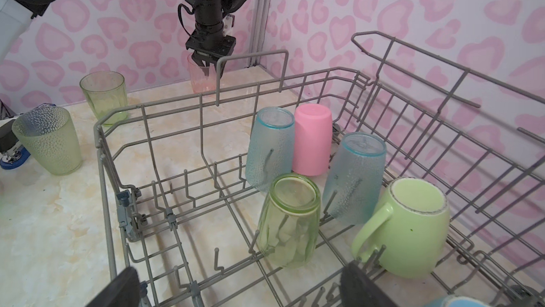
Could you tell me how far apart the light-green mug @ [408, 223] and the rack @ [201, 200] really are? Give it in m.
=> 0.300 metres
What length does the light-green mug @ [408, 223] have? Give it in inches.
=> 4.6 inches
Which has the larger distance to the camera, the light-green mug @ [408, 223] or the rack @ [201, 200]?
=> the rack
